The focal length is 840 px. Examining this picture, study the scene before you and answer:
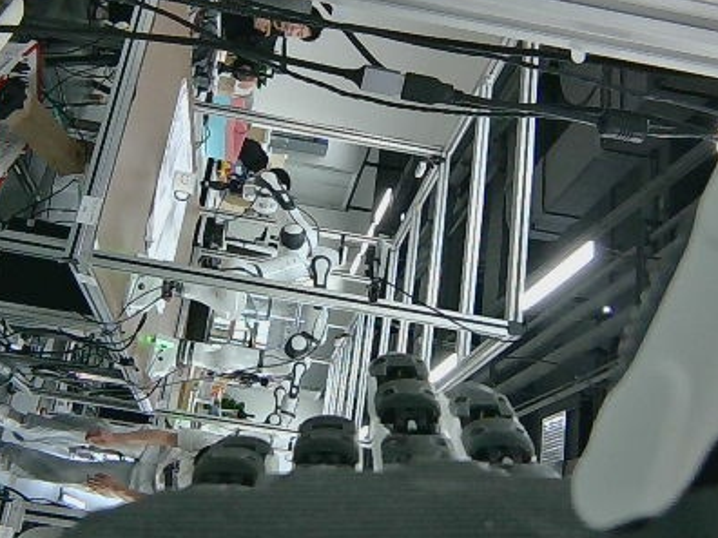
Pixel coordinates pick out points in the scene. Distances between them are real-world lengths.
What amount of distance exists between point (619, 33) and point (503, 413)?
14.23 inches

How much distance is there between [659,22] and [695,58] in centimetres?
3.3

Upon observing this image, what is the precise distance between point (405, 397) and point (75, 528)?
109 millimetres

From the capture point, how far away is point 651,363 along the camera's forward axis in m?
0.08

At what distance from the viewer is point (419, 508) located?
91 millimetres

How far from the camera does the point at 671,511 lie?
7.1cm

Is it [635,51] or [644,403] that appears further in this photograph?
[635,51]

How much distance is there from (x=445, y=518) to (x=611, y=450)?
0.80 inches

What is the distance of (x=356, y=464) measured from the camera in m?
0.20

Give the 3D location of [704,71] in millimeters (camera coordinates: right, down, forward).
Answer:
(208, -119, 510)

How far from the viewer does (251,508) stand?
0.299 ft

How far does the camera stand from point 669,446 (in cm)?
7.2

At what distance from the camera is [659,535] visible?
71mm

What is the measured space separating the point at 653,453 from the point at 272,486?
4.2cm

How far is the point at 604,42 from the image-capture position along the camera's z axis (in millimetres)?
499

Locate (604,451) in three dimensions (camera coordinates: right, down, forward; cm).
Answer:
(2.2, 1.7, 7.9)

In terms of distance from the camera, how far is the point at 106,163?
7.258 ft

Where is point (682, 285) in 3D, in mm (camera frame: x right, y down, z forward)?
(29, 1, 76)

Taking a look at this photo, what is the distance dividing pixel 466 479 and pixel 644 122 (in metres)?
0.48

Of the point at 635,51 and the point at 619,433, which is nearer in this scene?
the point at 619,433
